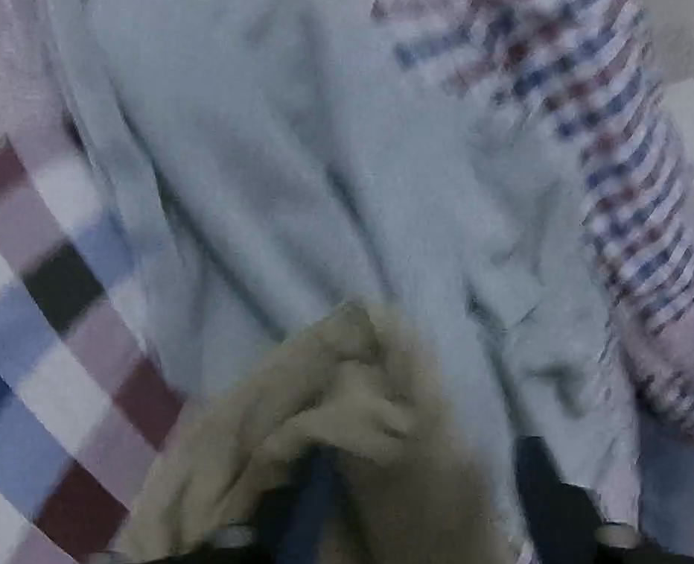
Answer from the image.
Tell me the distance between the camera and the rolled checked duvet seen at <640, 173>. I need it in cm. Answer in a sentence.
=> Relative to the camera, the rolled checked duvet seen at <640, 173> sits at a depth of 60.5 cm.
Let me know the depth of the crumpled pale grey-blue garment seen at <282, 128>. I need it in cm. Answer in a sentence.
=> The distance from the camera to the crumpled pale grey-blue garment seen at <282, 128> comes out to 18.6 cm.
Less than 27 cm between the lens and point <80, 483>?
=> yes
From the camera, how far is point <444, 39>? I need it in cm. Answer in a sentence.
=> The distance between the lens and point <444, 39> is 45.8 cm.
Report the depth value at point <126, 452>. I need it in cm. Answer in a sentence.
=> The depth of point <126, 452> is 12.7 cm.
